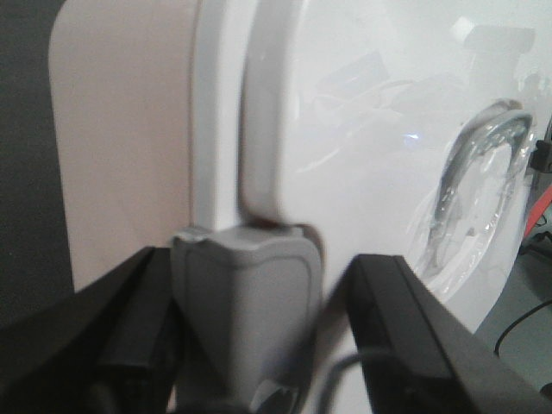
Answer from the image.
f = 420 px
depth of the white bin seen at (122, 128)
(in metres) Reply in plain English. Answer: Relative to the camera, the white bin seen at (122, 128) sits at a depth of 0.103 m.
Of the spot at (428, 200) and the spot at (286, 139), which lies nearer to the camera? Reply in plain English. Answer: Of the spot at (428, 200) and the spot at (286, 139), the lower depth value goes to the spot at (286, 139).
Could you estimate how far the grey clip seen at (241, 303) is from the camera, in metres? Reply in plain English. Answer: Looking through the camera, the grey clip seen at (241, 303) is about 0.085 m away.
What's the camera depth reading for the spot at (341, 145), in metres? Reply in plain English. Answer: The spot at (341, 145) lies at roughly 0.101 m from the camera.
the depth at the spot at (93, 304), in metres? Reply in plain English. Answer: In this image, the depth of the spot at (93, 304) is roughly 0.080 m.
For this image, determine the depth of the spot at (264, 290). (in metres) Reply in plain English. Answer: The image puts the spot at (264, 290) at a depth of 0.088 m.
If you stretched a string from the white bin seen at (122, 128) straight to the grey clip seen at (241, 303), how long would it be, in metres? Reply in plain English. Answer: The distance from the white bin seen at (122, 128) to the grey clip seen at (241, 303) is 0.050 m.
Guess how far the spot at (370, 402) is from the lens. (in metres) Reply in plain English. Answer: The range from the camera to the spot at (370, 402) is 0.093 m.
